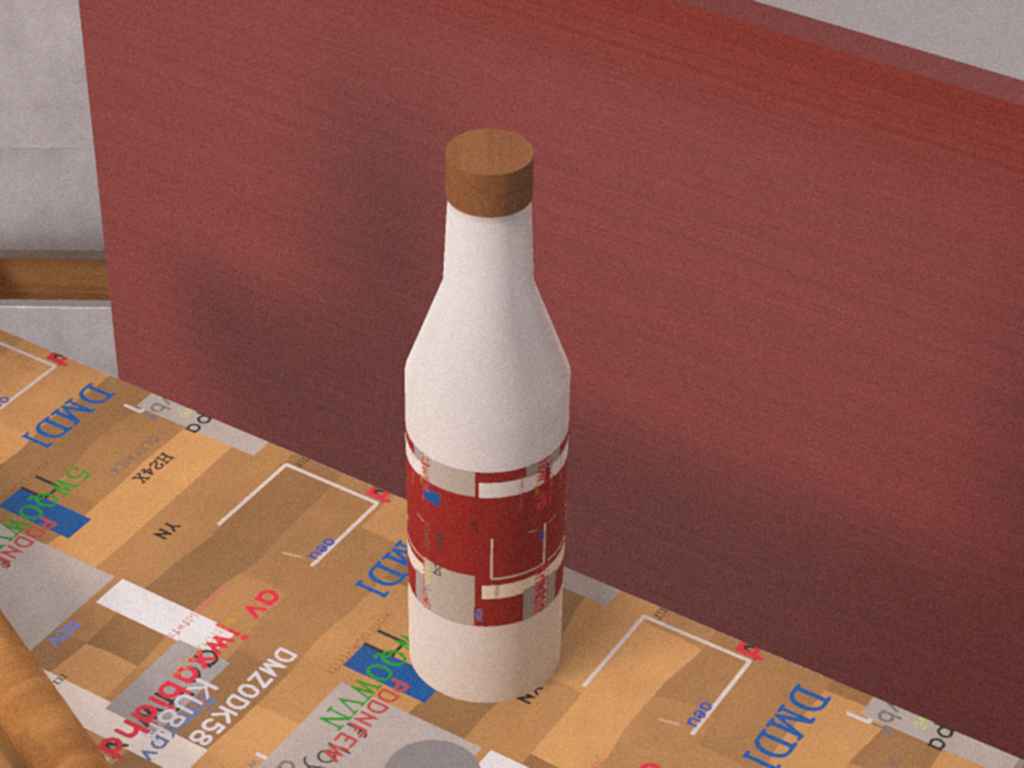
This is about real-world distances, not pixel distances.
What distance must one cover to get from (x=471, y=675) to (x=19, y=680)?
6.71 inches

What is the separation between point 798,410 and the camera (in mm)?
1173

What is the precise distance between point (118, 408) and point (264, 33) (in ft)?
0.83

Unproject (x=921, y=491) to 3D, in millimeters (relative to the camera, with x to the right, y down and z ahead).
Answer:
(196, 52, 1157)

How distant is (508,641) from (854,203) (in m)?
0.29

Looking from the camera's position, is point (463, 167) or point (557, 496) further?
point (557, 496)

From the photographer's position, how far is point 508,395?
84.8 centimetres

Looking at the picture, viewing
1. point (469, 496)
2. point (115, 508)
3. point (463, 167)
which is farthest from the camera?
point (115, 508)

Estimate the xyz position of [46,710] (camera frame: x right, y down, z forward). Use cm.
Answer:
(-17.2, 12.1, 89.1)

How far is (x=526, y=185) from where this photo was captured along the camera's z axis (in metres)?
0.82

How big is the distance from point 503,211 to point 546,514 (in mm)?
130

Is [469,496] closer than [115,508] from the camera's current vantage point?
Yes

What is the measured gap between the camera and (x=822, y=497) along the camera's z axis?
119.4 cm

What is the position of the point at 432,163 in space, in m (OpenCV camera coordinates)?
(-0.040, -0.112, 1.220)

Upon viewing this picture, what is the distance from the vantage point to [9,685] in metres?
0.90

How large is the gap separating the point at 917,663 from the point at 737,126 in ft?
0.99

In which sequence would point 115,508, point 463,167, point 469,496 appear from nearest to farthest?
point 463,167, point 469,496, point 115,508

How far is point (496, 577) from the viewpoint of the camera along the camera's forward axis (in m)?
0.90

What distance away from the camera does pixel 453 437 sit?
858mm

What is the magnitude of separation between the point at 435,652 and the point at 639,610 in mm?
96

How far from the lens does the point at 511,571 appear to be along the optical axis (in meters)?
0.90

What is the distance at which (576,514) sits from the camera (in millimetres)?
1297
